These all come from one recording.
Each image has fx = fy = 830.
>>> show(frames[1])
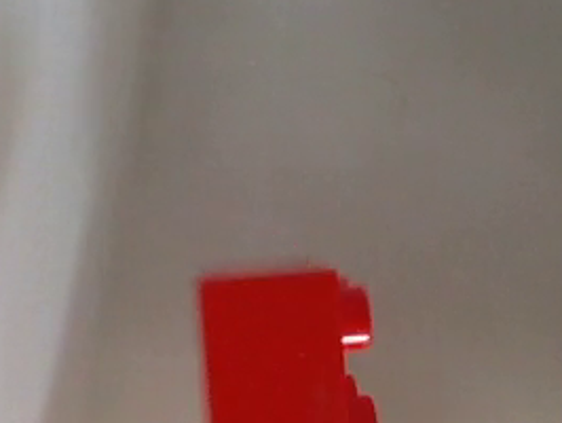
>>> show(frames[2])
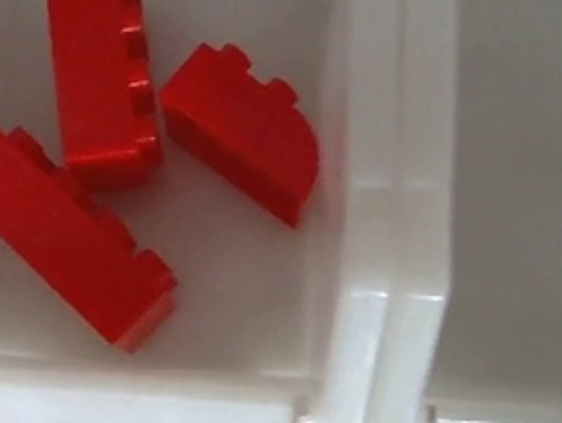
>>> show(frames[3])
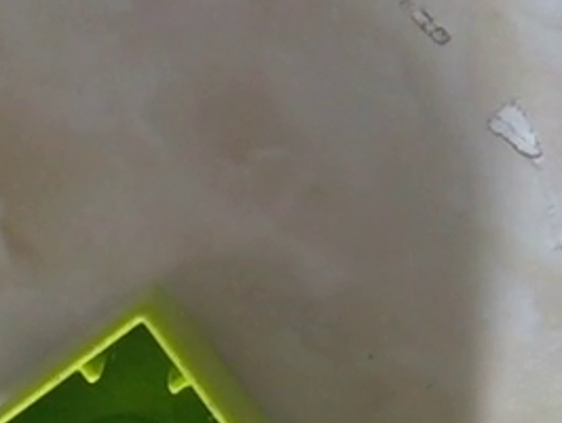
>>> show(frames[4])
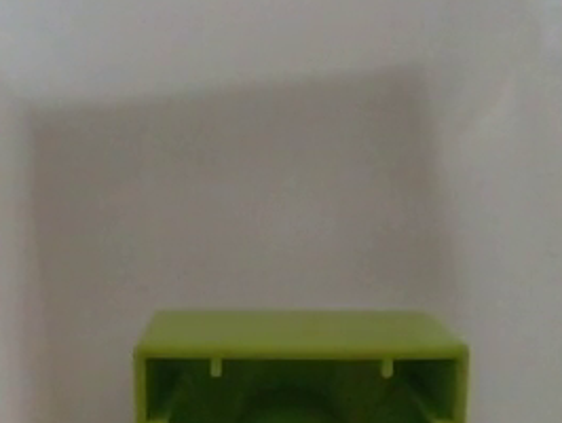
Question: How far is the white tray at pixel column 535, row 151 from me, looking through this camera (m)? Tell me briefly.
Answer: About 0.136 meters.

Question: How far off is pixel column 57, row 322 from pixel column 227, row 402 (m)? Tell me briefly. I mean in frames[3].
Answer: Straight line: 0.026 meters.

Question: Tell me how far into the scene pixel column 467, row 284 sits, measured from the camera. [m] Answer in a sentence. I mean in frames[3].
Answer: I'd estimate 0.099 meters.

